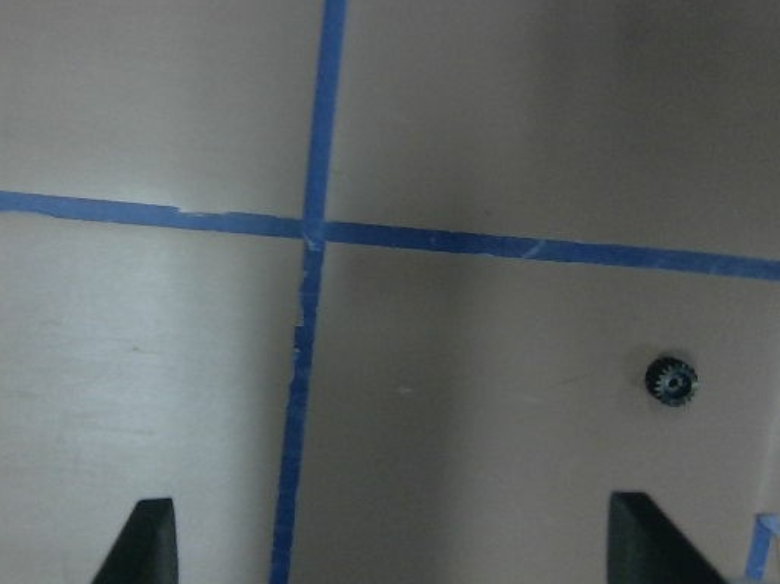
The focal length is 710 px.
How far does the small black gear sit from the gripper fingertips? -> around 231 millimetres
